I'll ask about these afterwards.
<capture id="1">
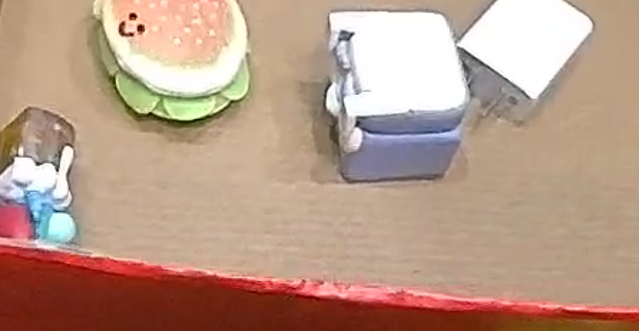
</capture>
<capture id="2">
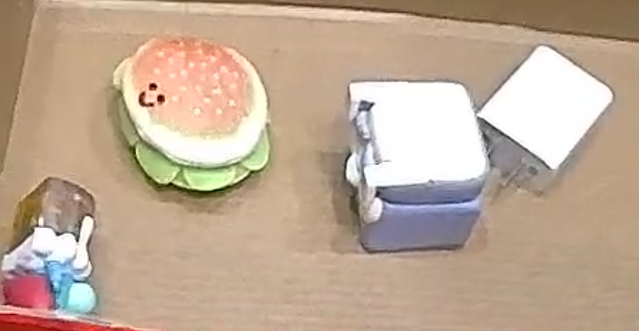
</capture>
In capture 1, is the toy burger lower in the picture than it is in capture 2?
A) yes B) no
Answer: B
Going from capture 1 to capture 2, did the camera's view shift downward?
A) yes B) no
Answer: B
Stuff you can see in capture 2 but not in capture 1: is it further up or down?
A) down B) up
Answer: B
